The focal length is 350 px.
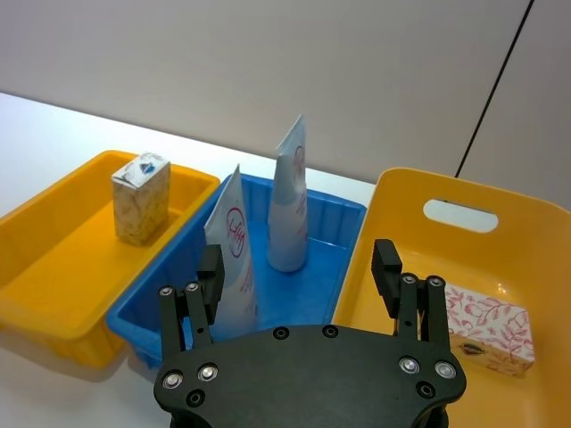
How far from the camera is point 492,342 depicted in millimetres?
314

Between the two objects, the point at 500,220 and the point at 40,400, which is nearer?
the point at 40,400

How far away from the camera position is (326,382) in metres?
0.106

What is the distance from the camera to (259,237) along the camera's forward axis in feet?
1.436

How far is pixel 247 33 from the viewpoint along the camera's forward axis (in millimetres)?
501

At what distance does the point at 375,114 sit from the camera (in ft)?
1.673

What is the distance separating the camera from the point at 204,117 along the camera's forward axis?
2.006 ft

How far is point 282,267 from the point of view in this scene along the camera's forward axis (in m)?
0.395

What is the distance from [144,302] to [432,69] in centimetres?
43.4

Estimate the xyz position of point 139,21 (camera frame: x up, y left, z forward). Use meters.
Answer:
(0.300, 0.232, 0.546)

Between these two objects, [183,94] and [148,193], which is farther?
[183,94]

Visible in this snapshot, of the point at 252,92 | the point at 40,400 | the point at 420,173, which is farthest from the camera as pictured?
the point at 252,92

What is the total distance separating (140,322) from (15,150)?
458 millimetres

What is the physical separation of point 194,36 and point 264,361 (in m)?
0.542

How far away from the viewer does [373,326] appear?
34.6cm

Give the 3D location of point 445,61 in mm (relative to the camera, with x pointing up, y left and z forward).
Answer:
(191, -201, 440)

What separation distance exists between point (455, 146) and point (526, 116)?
9.1cm
